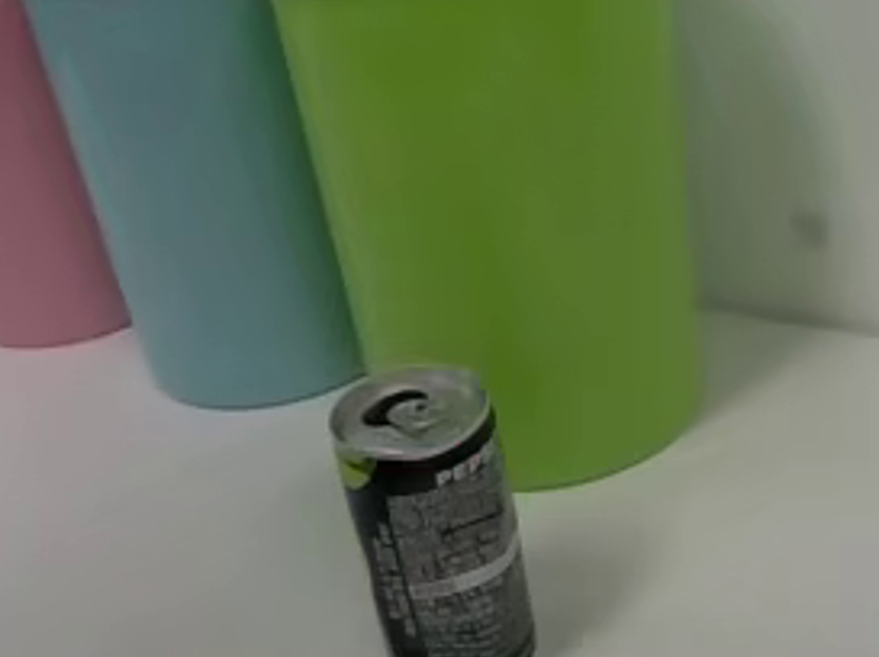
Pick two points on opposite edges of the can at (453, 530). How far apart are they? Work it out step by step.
True span ≈ 5.0 cm
Endpoints: (362, 551), (515, 516)
Span in pixels = √((515 − 362)² + (551 − 516)²) = 157 px
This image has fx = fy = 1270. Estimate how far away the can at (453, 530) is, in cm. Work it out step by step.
Depth = focal length × true span ÷ span in pixels = 1270 × 5.0 ÷ 157 = 40.4 cm
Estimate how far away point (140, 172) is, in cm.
58.3
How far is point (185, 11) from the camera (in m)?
0.540
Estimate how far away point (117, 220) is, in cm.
61.0
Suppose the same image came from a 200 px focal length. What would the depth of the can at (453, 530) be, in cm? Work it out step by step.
Depth = focal length × true span ÷ span in pixels = 200 × 5.0 ÷ 157 = 6.4 cm
